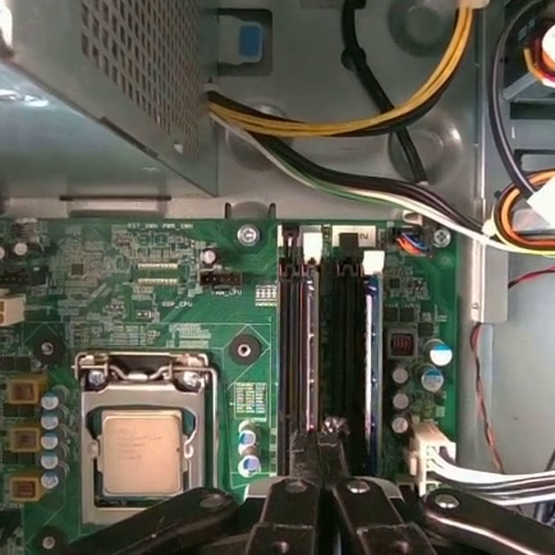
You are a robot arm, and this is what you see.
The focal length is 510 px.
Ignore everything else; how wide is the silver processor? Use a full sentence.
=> The physical width of the silver processor comes out to 3.0 cm.
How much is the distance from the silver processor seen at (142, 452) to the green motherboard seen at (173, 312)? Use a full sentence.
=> The direct distance between the silver processor and the green motherboard works out to 5.3 cm.
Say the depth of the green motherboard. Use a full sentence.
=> Seen from the camera, the green motherboard lies at a depth of 19.2 cm.
